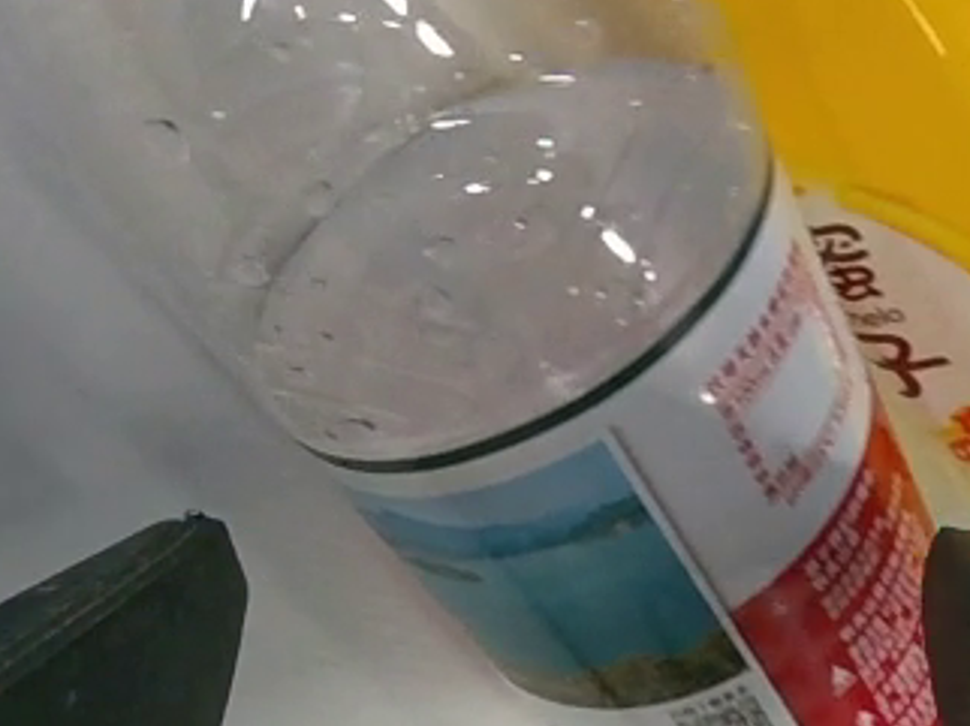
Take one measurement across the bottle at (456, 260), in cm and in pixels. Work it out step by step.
Real size ≈ 5.5 cm
Edge pixels: (272, 408), (698, 67)
Size in pixels = √((698 − 272)² + (408 − 67)²) = 546 px
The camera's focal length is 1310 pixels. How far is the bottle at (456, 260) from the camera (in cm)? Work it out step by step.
Distance from the camera = focal length × real size ÷ size in pixels = 1310 × 5.5 ÷ 546 = 13.2 cm
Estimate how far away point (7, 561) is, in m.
0.158
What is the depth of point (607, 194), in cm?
12.4
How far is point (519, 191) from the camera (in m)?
0.124
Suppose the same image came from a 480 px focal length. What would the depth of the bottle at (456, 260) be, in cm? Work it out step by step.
Distance from the camera = focal length × real size ÷ size in pixels = 480 × 5.5 ÷ 546 = 4.8 cm
